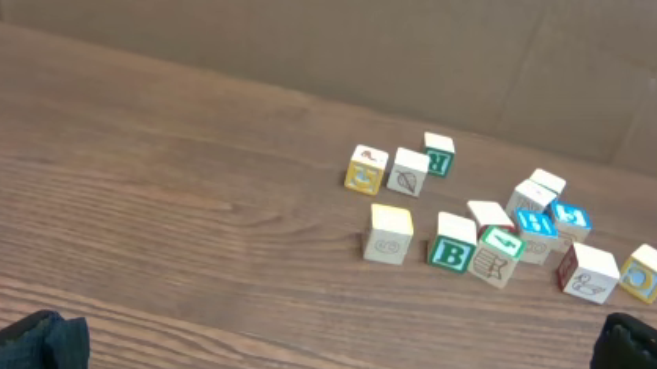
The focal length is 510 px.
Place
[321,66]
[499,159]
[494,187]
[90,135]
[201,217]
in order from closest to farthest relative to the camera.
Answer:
[201,217] < [90,135] < [494,187] < [499,159] < [321,66]

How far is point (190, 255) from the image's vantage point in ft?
1.14

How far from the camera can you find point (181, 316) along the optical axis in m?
0.30

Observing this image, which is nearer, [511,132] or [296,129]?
[296,129]

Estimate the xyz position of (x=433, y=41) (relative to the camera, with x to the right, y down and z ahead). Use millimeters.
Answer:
(121, -166, 587)

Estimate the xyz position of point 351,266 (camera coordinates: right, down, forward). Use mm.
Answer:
(16, 59, 374)

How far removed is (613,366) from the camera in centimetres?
7.8

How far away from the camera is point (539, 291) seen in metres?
0.40

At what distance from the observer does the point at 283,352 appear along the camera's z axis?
30.0cm

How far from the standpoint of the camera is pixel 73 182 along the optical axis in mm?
385

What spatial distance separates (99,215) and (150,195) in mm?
42

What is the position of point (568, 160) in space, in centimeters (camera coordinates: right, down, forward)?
(28.9, -2.9, 61.6)

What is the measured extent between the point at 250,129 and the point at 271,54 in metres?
0.16

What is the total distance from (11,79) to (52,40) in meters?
0.12

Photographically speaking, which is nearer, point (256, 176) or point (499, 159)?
point (256, 176)

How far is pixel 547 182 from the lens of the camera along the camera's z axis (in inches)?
19.13

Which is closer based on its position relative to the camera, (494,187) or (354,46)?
(494,187)

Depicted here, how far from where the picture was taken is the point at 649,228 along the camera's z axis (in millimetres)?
519

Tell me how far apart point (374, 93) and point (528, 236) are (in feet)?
0.96

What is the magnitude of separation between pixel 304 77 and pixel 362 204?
25.3cm

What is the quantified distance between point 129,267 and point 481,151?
40.9 centimetres

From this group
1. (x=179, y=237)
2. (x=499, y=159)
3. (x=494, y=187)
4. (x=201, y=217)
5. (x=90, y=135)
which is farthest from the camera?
(x=499, y=159)

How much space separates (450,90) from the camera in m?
0.61
